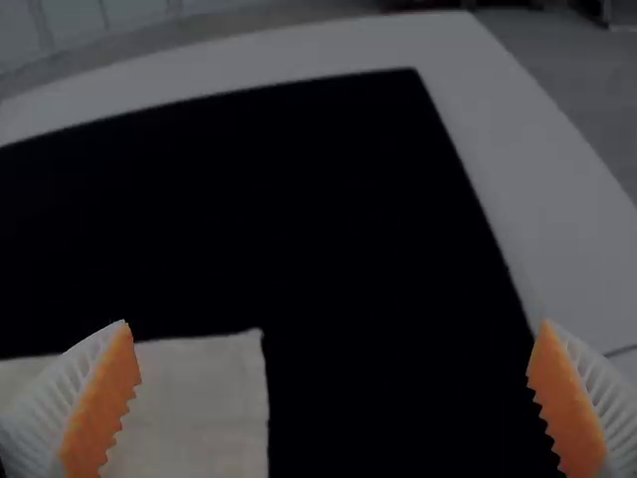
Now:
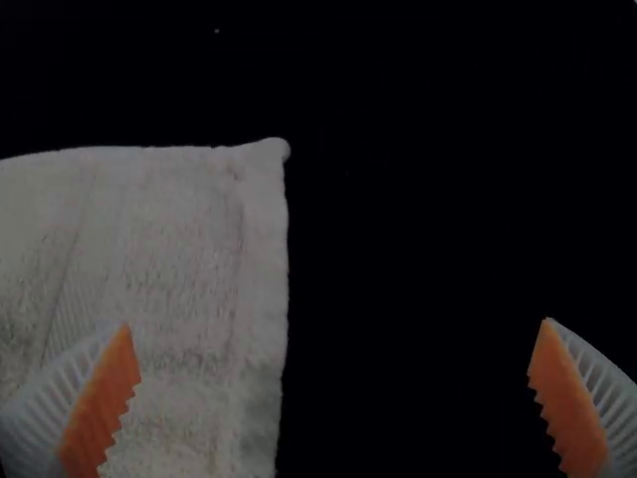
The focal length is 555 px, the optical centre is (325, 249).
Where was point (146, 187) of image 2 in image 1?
[195, 354]
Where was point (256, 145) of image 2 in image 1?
[244, 330]
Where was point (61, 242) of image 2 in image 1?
[156, 382]
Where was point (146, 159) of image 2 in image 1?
[193, 341]
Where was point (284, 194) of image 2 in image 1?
[261, 352]
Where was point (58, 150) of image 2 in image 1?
[143, 339]
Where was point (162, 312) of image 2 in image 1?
[212, 406]
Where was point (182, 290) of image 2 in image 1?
[220, 396]
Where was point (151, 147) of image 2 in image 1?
[194, 336]
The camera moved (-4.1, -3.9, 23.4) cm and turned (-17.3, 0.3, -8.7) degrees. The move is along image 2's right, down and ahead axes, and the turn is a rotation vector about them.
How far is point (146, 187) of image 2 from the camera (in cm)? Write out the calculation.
Same point in image 1: (195, 354)
Lens distortion: too large to triangulate
Estimated depth ≈ 20.1 cm
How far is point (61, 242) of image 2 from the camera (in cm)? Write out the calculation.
Same point in image 1: (156, 382)
Lens distortion: too large to triangulate
Estimated depth ≈ 19.2 cm
